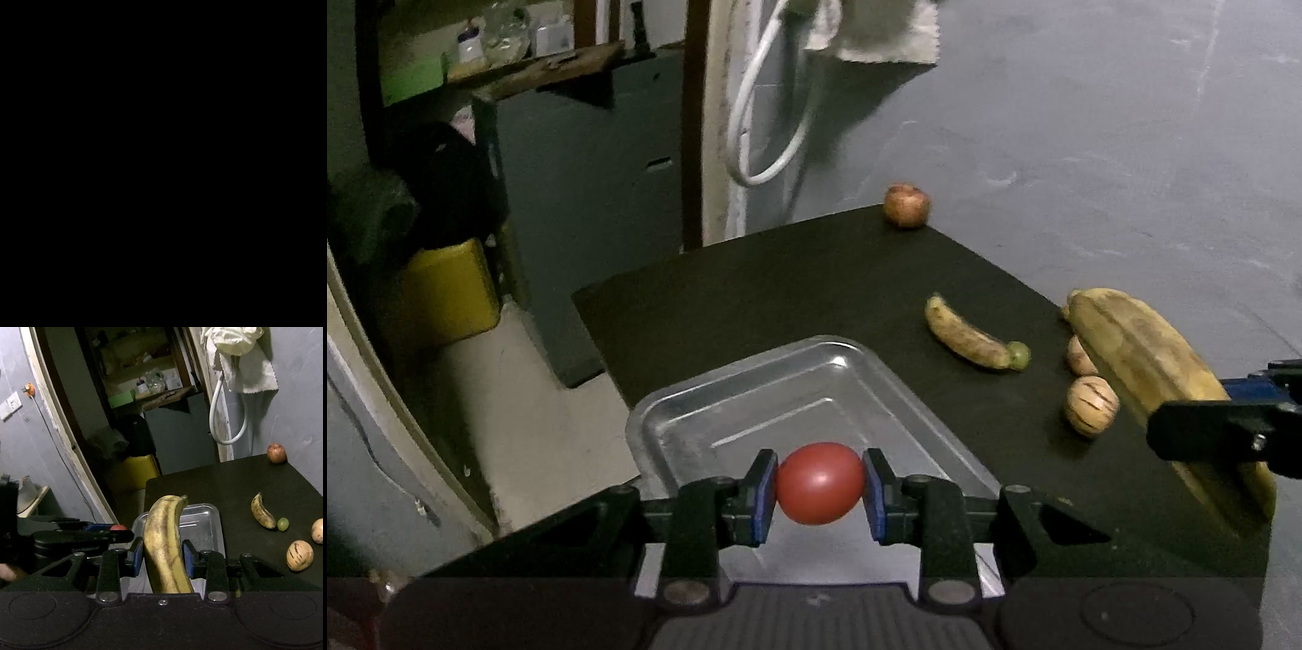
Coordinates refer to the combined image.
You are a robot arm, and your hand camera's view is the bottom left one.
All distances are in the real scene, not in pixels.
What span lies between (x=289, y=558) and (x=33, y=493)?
3.469 feet

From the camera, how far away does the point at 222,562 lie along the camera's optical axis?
8.1 cm

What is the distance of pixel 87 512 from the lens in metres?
1.029

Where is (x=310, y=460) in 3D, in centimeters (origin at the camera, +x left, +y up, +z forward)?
(-39.8, 8.0, 37.4)

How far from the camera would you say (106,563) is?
0.080m

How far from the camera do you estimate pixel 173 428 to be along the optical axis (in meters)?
1.164

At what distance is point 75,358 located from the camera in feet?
4.757

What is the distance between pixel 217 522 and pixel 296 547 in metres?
0.180

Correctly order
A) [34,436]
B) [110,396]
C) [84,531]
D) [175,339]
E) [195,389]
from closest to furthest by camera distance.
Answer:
[84,531]
[34,436]
[195,389]
[175,339]
[110,396]

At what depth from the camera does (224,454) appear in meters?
0.887

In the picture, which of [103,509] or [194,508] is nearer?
[194,508]

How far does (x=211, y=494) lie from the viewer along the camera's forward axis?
478mm

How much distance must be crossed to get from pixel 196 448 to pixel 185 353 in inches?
43.59

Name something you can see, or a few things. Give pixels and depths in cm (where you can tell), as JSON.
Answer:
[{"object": "small banana", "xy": [263, 513], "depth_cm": 33.8}, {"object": "tomato", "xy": [118, 527]}, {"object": "large spotted banana", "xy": [165, 546], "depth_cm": 12.4}, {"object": "green grape", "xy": [283, 524], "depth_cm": 31.1}, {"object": "reddish round fruit", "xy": [277, 453], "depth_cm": 48.0}, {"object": "tray", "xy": [207, 526], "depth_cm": 39.7}]

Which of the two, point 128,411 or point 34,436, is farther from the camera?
point 128,411

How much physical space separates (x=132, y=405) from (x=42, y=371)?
4.371 feet

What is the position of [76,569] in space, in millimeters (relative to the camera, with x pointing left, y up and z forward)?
(38, -36, 71)

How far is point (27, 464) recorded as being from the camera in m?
0.827
